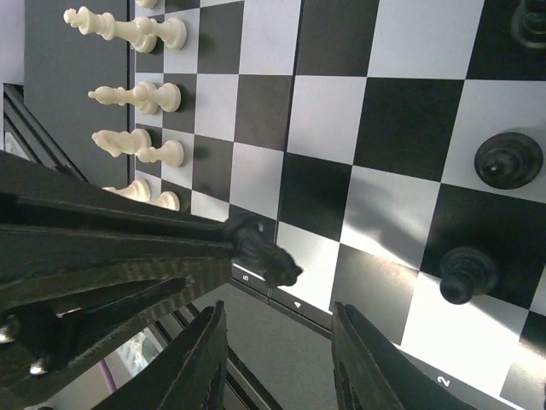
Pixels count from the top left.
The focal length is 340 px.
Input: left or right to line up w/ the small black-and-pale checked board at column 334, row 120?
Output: Right
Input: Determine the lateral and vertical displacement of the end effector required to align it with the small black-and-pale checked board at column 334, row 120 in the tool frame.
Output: Right by 2.1 cm / up by 4.5 cm
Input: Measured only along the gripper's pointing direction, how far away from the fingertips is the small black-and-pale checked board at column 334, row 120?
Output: About 5.9 cm
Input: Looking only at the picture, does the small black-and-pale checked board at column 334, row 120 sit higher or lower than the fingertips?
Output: Higher
